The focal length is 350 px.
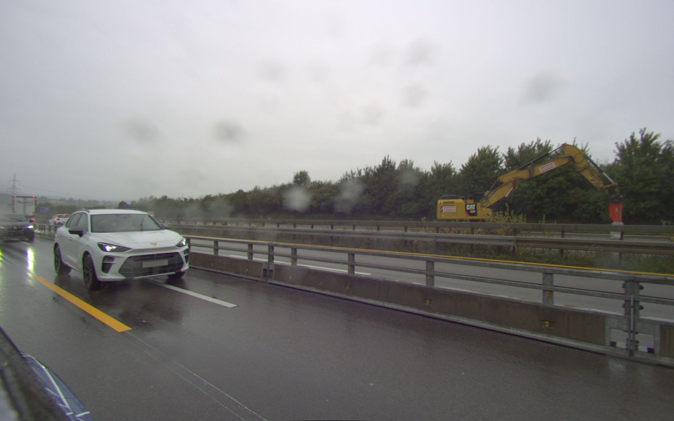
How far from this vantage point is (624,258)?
33.7ft

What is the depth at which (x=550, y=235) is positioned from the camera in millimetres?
10813

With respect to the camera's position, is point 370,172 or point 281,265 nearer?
point 281,265

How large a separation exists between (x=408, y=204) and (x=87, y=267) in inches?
1452

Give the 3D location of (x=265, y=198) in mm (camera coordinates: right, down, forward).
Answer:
(-11457, -1869, 60342)

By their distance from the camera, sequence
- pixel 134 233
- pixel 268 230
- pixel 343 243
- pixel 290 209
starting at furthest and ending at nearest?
pixel 290 209
pixel 268 230
pixel 343 243
pixel 134 233

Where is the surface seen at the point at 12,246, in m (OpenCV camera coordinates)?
(-17.83, 2.01, 19.56)

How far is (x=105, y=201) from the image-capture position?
39.8m

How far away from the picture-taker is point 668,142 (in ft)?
92.0

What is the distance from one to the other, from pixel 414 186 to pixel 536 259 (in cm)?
3090

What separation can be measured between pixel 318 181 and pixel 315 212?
762 cm

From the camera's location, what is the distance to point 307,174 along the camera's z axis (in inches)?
2282

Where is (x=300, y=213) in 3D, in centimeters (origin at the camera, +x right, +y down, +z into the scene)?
(-481, 60, 5435)

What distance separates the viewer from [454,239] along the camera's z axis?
1234cm

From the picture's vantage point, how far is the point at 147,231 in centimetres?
793

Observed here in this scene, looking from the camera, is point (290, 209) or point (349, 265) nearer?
point (349, 265)

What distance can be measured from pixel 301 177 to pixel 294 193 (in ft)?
11.6

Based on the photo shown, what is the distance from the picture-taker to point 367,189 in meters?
45.3

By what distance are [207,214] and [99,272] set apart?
74.6 metres

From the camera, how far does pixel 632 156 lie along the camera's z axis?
28957 millimetres

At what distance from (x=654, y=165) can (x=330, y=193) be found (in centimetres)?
3562

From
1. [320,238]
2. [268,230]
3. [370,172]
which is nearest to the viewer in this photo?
[320,238]

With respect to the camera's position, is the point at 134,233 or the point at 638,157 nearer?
the point at 134,233
